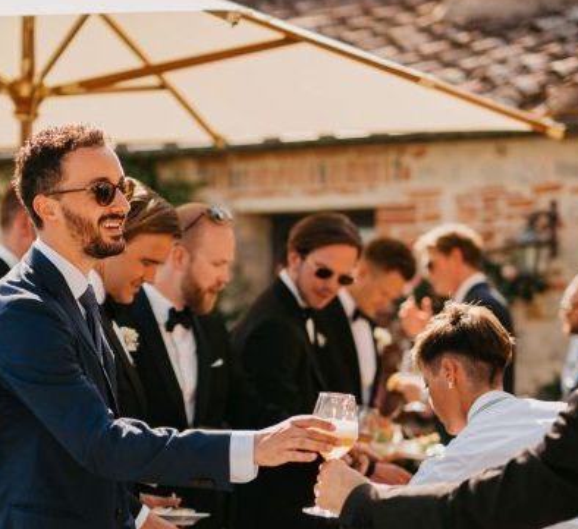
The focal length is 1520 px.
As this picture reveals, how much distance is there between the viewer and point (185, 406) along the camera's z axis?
517 cm

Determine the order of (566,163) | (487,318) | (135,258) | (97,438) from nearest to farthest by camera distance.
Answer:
(97,438), (487,318), (135,258), (566,163)

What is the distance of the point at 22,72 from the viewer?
5841 mm

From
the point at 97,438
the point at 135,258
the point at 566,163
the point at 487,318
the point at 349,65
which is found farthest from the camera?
the point at 566,163

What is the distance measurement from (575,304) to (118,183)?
4.45m

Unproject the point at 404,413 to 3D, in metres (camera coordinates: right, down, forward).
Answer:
(0.58, 0.76, 7.70)

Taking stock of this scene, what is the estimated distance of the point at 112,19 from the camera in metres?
5.99

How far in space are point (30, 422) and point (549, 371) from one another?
701 centimetres

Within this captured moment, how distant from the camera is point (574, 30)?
11473 millimetres

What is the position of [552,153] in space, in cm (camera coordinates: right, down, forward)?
(171, -72, 998)

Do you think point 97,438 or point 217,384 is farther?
point 217,384

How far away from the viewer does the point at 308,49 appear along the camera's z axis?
5.86 m

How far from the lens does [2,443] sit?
332 centimetres

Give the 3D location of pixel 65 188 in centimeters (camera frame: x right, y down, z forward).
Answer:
(-50, -17, 337)

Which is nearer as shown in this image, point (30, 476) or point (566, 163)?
point (30, 476)

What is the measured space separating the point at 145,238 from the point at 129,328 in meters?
0.39

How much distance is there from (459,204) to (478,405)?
22.5 feet

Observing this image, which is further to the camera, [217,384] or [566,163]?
[566,163]

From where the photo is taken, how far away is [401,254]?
7.87 metres

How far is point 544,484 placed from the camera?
2519 mm

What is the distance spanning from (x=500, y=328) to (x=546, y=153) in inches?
254

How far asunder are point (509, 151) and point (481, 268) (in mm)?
803

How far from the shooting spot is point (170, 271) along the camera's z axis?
527cm
